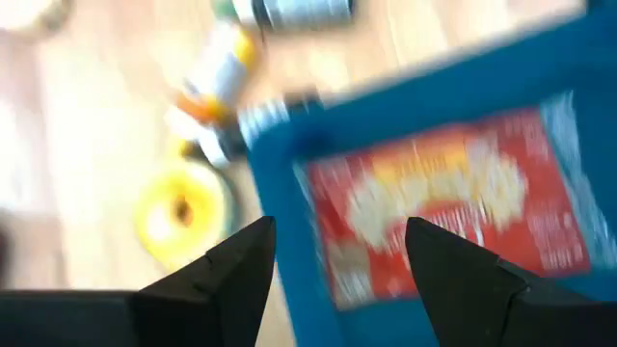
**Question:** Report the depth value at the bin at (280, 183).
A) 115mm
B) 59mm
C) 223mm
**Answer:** C

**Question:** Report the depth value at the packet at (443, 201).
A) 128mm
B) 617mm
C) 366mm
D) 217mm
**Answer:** D

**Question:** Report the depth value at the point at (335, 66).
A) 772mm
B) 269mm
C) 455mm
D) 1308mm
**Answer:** B

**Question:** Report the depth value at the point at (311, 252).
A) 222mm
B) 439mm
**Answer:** A

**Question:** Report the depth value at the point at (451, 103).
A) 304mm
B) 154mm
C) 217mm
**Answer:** C

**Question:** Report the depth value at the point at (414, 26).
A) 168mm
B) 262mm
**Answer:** B

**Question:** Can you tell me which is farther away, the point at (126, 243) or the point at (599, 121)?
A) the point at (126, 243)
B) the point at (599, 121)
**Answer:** A

